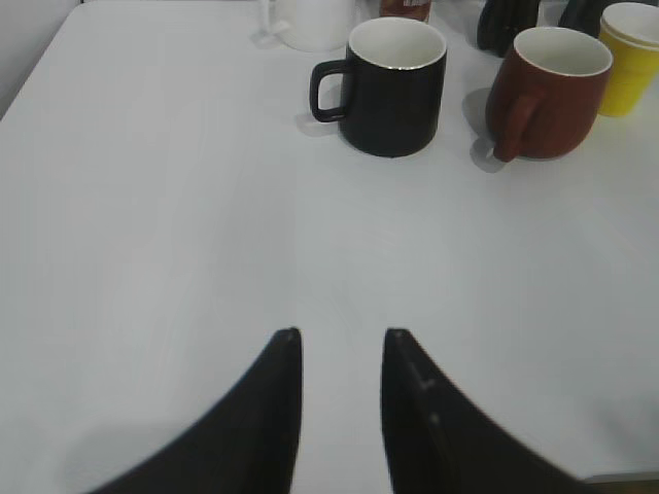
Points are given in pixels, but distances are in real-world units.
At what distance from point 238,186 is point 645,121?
1.268ft

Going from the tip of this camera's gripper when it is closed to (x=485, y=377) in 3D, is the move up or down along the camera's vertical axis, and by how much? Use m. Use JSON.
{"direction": "down", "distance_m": 0.052}

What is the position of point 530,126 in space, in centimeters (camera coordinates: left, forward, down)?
(-16.4, 41.5, -8.5)

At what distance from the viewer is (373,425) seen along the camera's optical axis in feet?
0.922

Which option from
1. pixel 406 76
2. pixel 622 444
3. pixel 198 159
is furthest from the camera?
pixel 198 159

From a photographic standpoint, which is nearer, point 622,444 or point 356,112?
point 622,444

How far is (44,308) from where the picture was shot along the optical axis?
329 mm

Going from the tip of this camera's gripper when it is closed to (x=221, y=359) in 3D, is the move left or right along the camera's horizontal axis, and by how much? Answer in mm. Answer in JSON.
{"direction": "left", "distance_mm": 68}

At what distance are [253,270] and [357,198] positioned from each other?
10.5cm

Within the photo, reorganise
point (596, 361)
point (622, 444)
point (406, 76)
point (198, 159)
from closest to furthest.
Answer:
point (622, 444)
point (596, 361)
point (406, 76)
point (198, 159)

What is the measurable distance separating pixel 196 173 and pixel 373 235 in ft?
0.516

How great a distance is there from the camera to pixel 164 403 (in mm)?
288

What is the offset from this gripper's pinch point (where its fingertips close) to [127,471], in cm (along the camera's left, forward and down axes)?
(10.7, 14.4, 8.9)

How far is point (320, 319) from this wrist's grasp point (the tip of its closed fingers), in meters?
0.207

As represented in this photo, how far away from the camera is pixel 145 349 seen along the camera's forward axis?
1.018 feet

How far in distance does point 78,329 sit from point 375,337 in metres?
0.185

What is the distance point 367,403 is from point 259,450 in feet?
0.758

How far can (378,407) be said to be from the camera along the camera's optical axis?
0.288 m

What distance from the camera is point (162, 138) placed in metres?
0.450

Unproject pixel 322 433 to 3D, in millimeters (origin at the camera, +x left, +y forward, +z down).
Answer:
(4, 278, 111)

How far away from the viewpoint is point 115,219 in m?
0.382

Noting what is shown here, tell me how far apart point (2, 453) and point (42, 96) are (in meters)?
0.347

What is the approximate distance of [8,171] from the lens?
0.416 metres

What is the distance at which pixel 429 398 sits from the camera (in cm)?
8.5

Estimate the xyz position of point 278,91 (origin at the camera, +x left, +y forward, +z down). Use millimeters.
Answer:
(51, 506, -139)

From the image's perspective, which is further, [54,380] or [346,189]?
[346,189]

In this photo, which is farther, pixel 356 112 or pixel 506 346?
pixel 356 112
